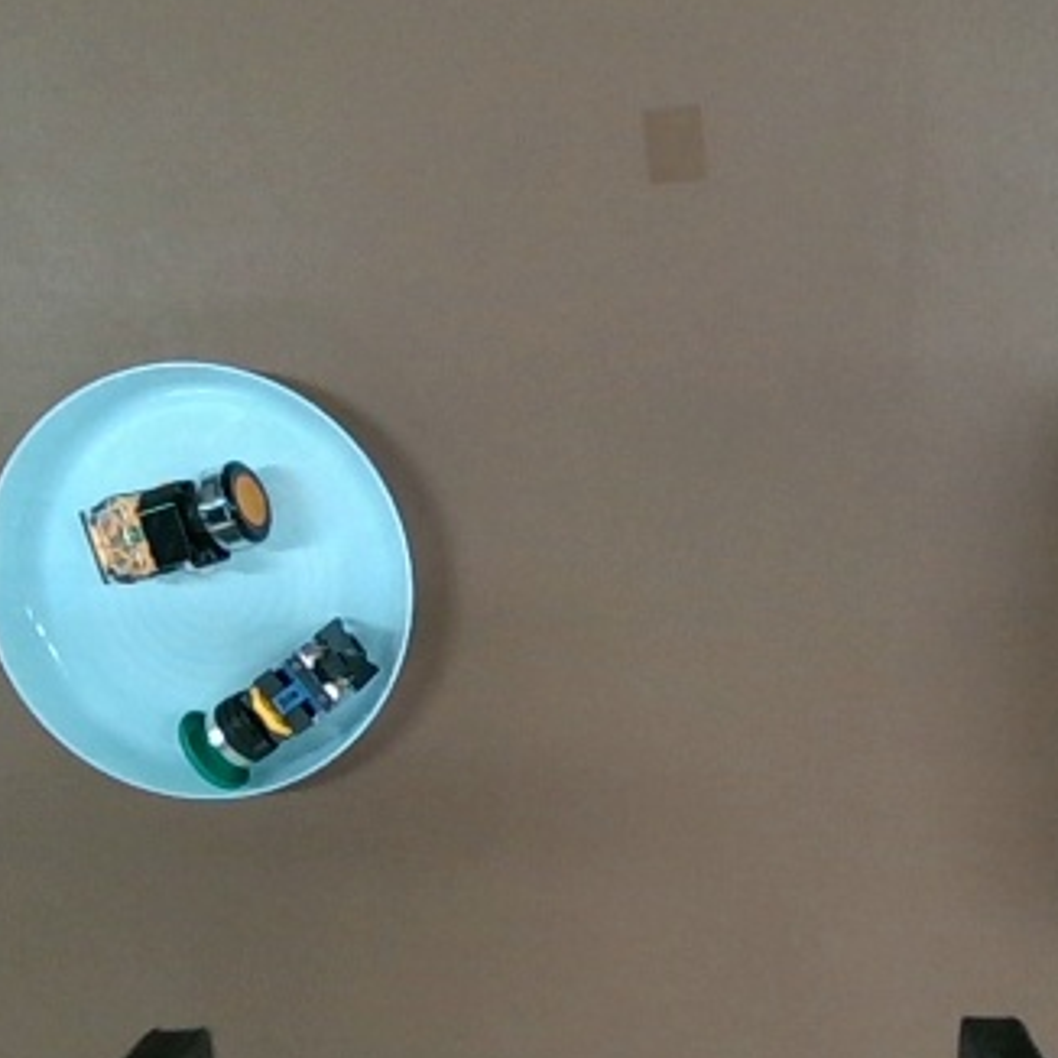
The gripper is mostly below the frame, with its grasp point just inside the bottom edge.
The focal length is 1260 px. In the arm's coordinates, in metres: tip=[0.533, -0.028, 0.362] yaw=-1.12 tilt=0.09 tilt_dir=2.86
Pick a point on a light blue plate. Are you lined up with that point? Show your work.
Light blue plate: pixel (105, 663)
Spot straight below the gripper: (702, 586)
Error right in the image ≈ -0.258 m
Error up in the image ≈ -0.030 m
Image right, in the arm's axes = (cos(yaw), sin(yaw)) = (cos(-1.12), sin(-1.12)) = (0.436, -0.900)
Image up, in the arm's axes = (-sin(yaw), cos(yaw)) = (0.900, 0.436)
Move = error right × image right + error up × image up = -0.258 × (0.436, -0.900) + (-0.030) × (0.900, 0.436) = (-0.139, 0.219) m
Goal = tip + move = (0.533, -0.028) + (-0.139, 0.219) = (0.394, 0.191) m
Length of the move = √((-0.139)² + 0.219²) = 0.259 m
Lined up (within 0.02 m)? 0.259 ≥ 0.02, so no
